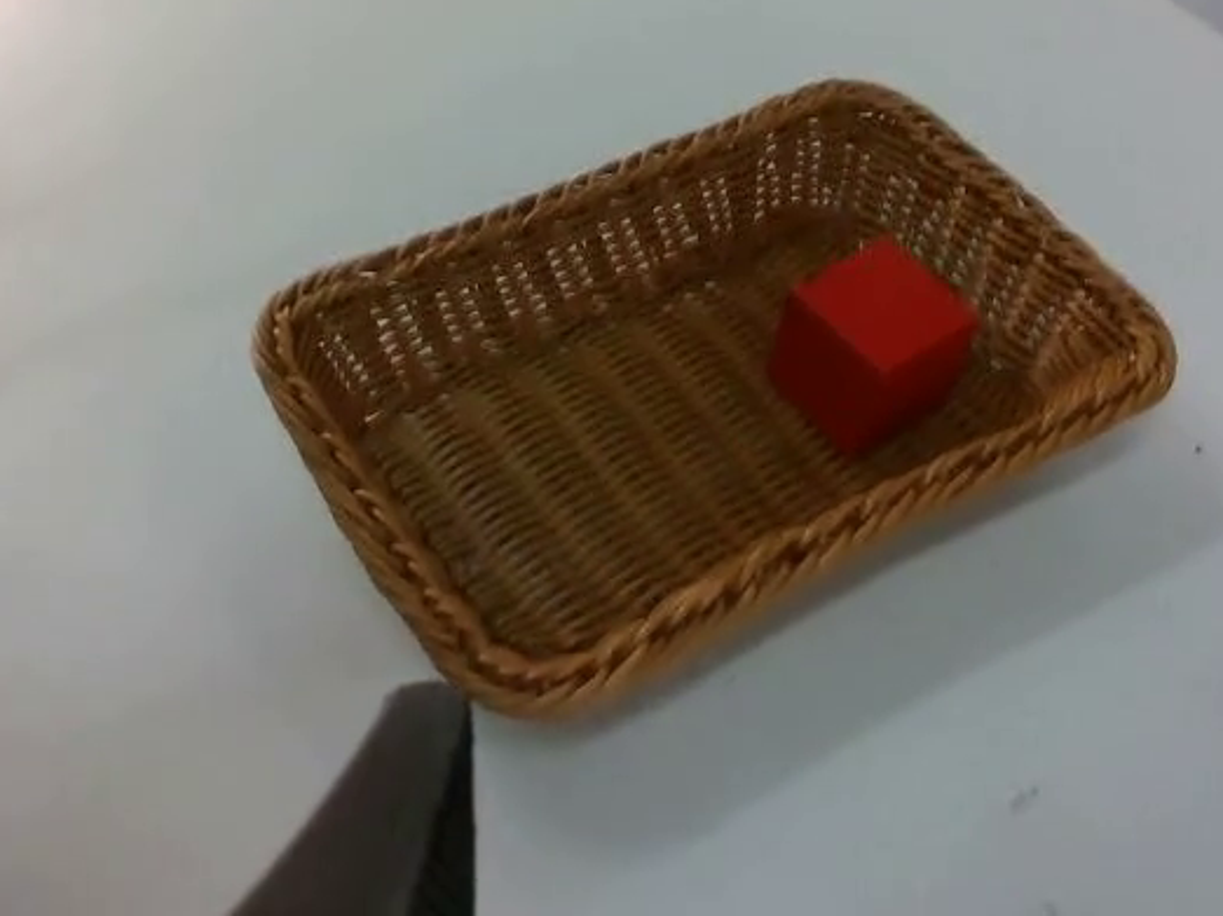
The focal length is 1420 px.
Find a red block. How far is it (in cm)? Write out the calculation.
Location: (872, 336)
Edge pixels: (803, 415), (933, 274)
Apparent span = sqrt((933 - 803)**2 + (415 - 274)**2) = 192 px
True span ~ 7.0 cm
Depth = focal length * true span / apparent span = 1420 * 7.0 / 192 = 51.8 cm
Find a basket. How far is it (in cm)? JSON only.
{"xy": [554, 453], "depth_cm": 53.2}
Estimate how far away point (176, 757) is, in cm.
46.5
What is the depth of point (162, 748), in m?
0.467
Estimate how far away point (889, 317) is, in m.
0.507
